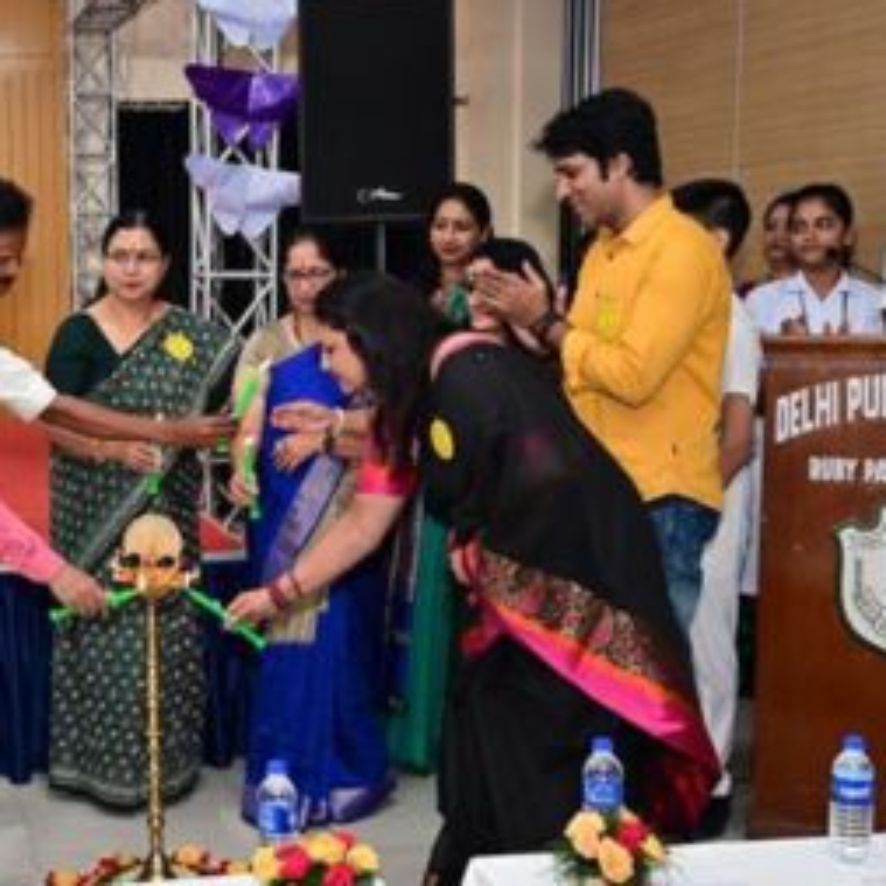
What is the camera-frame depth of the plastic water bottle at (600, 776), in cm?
217.9
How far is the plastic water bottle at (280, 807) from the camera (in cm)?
214.6
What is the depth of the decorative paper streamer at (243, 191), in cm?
458.6
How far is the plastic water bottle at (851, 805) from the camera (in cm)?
215.4
